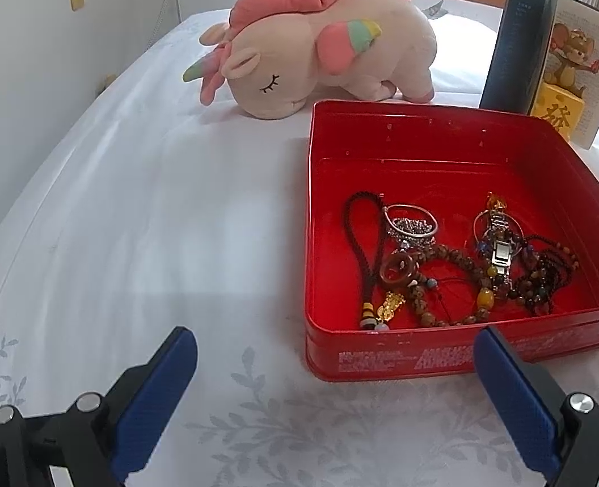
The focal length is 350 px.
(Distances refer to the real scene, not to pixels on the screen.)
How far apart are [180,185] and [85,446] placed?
0.998ft

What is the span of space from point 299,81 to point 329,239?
0.641 ft

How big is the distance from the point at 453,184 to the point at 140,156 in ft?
1.148

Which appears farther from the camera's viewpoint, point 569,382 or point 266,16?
point 266,16

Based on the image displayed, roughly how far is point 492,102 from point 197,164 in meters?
0.339

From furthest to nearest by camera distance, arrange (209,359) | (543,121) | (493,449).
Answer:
(543,121), (209,359), (493,449)

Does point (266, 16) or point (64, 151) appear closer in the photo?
point (266, 16)

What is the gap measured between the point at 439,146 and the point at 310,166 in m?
0.170

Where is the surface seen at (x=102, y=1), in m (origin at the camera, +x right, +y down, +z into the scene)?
(-0.891, -1.025, 1.058)

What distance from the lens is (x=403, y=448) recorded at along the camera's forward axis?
0.557ft

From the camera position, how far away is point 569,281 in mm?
229

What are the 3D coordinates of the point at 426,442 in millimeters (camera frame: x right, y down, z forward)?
(71, 117, 170)

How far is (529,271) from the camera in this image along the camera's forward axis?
0.239m

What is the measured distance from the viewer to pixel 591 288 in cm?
22.1

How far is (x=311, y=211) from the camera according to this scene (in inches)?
8.06

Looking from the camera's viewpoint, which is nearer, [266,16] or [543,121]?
[543,121]

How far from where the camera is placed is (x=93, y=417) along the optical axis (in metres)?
0.064

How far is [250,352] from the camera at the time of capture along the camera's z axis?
0.714ft

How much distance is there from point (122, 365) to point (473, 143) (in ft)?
1.232

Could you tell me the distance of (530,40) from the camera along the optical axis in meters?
0.263

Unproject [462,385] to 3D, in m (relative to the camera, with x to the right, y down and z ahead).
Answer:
(0.101, 0.091, 0.191)

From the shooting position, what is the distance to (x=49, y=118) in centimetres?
98.3

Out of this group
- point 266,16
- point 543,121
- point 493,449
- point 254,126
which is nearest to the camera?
point 493,449
